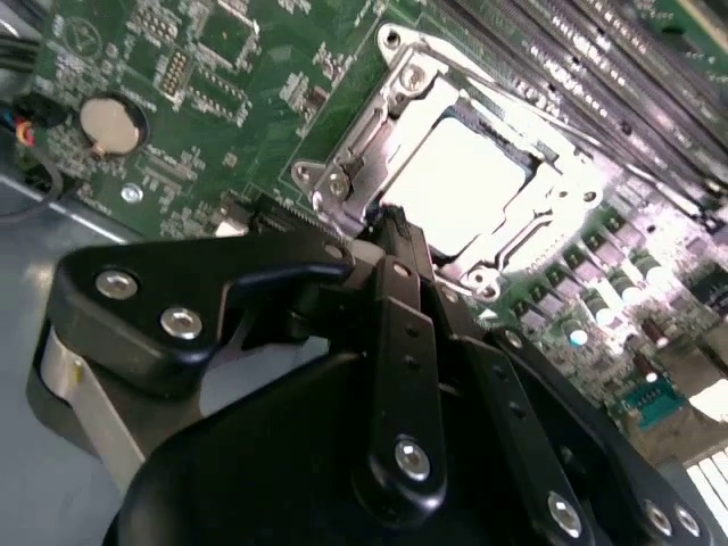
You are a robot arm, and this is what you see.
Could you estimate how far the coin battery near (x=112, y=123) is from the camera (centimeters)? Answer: ~15.8 cm
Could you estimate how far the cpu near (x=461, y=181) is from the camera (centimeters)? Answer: ~16.4 cm
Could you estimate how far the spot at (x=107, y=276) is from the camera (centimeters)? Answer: ~7.4 cm
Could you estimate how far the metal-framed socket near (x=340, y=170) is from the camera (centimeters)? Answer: ~16.5 cm
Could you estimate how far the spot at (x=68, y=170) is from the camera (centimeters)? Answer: ~17.5 cm
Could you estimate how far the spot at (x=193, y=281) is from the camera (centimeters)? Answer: ~8.2 cm
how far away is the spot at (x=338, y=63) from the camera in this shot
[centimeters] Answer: ~15.1 cm
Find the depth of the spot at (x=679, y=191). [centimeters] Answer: ~16.9 cm
